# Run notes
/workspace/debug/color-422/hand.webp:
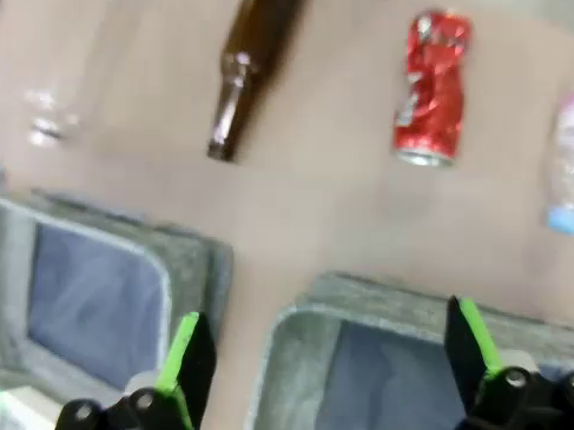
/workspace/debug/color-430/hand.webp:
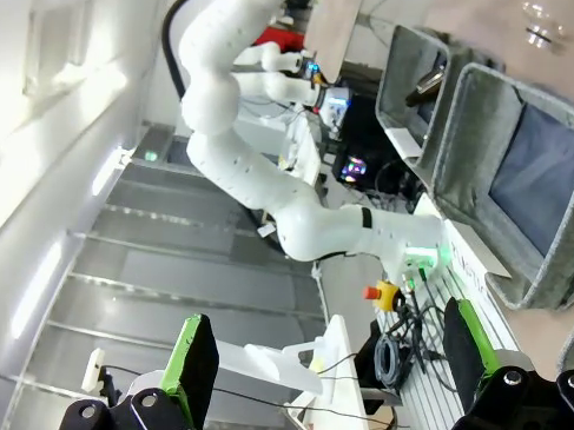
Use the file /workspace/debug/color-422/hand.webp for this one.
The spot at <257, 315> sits 39.5 cm from the camera.
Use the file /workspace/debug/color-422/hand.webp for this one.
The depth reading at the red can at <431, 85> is 32.0 cm.
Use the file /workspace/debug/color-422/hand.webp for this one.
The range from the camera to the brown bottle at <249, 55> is 35.9 cm.
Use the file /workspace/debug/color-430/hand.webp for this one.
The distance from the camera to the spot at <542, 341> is 45.7 cm.
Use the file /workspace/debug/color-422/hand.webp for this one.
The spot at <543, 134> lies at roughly 33.6 cm from the camera.
